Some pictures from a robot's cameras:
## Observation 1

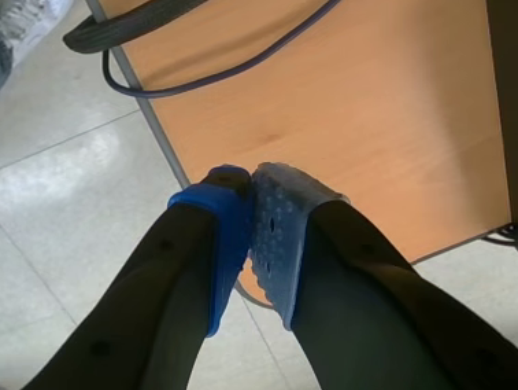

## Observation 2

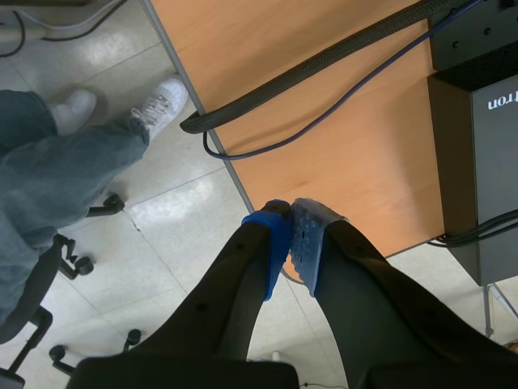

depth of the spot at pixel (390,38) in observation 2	12.1 inches
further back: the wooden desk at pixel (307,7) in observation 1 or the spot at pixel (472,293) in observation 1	the spot at pixel (472,293) in observation 1
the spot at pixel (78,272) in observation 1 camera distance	52.7 inches
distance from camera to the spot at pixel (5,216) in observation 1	48.0 inches
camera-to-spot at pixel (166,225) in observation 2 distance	49.7 inches
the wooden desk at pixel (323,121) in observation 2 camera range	13.7 inches
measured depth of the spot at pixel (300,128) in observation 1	15.2 inches
